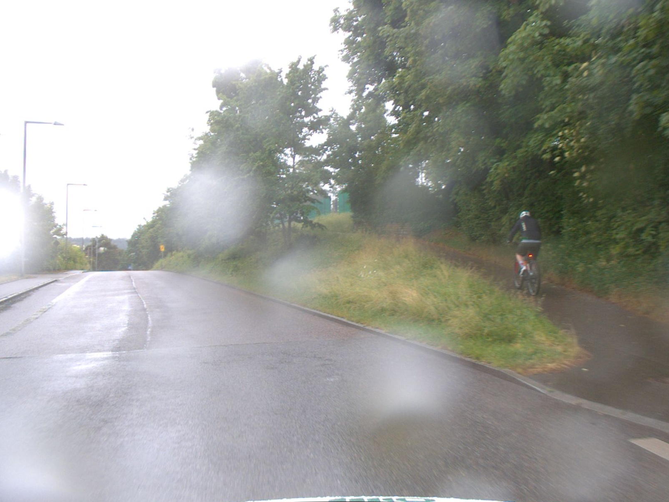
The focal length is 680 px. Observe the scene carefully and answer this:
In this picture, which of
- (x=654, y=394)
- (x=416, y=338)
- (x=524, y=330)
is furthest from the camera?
(x=416, y=338)

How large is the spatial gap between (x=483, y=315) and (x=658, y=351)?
2.37m

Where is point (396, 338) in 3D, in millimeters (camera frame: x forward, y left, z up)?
(10761, -987, -1324)

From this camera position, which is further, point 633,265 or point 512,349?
point 633,265

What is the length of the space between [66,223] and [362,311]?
51.5 meters

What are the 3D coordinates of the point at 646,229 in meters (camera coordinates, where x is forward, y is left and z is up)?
(12.71, -5.92, 0.40)

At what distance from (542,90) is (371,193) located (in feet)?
70.7

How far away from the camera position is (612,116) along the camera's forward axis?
37.1 ft

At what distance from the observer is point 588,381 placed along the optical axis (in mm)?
7124

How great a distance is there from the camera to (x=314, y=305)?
16086 millimetres

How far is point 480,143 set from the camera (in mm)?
19918

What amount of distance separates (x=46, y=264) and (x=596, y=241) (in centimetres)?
5096

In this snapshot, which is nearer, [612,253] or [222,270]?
[612,253]

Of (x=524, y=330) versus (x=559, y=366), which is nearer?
(x=559, y=366)

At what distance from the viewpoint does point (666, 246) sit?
1187 centimetres

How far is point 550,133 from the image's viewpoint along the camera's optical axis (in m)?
16.2

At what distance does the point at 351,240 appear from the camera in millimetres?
27760

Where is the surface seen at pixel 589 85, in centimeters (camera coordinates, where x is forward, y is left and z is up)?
(1192, -454, 281)

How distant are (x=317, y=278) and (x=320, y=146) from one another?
16143 millimetres

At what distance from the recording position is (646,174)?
13339 mm

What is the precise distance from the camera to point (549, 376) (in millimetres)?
7279

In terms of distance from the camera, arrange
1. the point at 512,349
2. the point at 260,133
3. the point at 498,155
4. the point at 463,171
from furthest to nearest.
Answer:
the point at 260,133 → the point at 463,171 → the point at 498,155 → the point at 512,349

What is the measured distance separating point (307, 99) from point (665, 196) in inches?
793
